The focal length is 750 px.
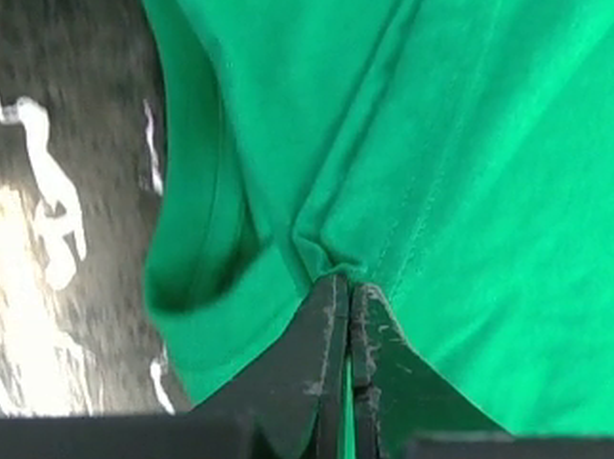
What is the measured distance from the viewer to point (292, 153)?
0.228 meters

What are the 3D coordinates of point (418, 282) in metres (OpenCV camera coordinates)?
(0.037, 0.017, 0.244)

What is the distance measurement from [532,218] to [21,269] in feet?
0.529

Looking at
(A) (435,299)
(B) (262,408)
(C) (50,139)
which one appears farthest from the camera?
(A) (435,299)

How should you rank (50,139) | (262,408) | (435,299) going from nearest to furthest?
(262,408) < (50,139) < (435,299)

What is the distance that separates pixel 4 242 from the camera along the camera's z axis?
0.218 metres

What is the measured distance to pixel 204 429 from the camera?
0.036 m

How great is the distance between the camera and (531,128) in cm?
24.3

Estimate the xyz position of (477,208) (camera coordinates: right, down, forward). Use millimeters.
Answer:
(56, -7, 242)

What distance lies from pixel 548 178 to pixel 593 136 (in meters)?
0.022

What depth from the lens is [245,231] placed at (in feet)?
0.755

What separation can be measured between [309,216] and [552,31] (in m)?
0.099

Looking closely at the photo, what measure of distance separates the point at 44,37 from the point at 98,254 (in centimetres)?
6.3

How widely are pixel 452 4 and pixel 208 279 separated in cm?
11.4

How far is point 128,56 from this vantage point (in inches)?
8.49

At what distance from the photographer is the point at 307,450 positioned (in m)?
0.068

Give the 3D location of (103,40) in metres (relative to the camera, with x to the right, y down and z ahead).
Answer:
(-0.057, -0.054, 0.214)

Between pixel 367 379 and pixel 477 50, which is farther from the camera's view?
pixel 477 50

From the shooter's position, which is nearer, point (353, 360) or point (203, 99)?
point (353, 360)

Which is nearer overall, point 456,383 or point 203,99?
point 203,99

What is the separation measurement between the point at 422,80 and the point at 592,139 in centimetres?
6.6

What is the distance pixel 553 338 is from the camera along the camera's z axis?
0.847 ft

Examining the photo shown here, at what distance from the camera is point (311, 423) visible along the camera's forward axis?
3.11 inches
